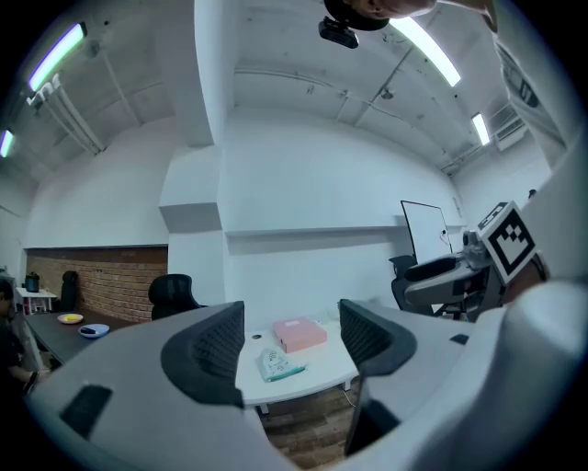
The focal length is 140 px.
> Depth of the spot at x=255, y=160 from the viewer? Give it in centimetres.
112.3 centimetres
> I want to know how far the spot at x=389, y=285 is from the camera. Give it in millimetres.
1303 millimetres
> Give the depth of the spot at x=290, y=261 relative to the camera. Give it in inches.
44.5 inches
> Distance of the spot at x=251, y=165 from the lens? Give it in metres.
1.100 metres
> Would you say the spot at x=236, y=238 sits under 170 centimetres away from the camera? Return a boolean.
True
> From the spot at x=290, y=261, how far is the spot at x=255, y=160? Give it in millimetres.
936 millimetres
